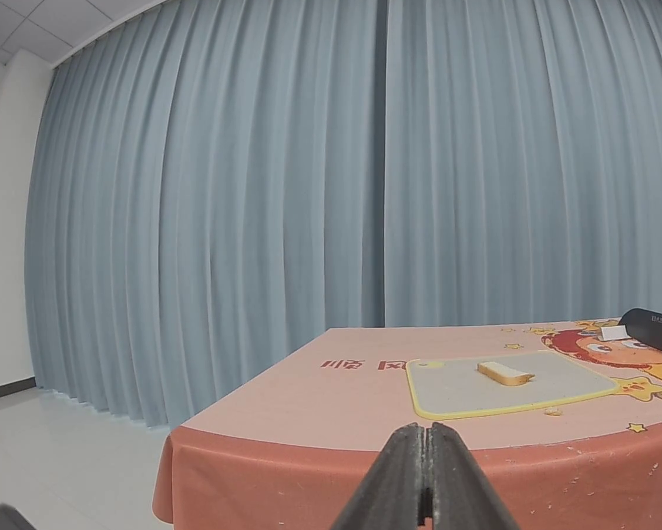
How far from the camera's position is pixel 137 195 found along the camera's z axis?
67.45 inches

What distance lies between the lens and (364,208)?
1281 millimetres

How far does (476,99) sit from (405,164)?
1.482 ft

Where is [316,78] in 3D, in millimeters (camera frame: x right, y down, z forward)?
(-107, -910, 1404)

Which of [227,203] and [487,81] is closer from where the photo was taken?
[487,81]

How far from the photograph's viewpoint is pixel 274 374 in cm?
46.3

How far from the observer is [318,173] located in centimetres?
136.4

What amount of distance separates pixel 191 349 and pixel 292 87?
141.1cm

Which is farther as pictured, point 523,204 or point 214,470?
point 523,204

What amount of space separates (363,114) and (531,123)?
76.6 cm

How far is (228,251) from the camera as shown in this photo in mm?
1530

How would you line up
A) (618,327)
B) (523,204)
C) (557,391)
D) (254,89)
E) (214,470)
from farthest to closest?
(254,89) > (523,204) > (618,327) > (557,391) > (214,470)

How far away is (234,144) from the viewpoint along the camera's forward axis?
5.023 feet

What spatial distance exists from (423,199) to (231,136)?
3.351ft

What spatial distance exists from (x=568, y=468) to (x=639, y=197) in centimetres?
154.8

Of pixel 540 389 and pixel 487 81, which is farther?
pixel 487 81

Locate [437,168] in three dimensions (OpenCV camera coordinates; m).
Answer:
(0.436, -0.419, 1.220)

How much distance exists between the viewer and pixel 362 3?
53.03 inches

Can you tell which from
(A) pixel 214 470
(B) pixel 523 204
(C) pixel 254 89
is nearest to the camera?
(A) pixel 214 470

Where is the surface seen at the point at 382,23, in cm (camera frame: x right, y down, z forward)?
(18.9, -123.7, 132.2)

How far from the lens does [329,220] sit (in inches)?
53.26

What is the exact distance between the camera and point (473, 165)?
1.187 meters

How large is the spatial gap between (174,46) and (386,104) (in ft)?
4.973
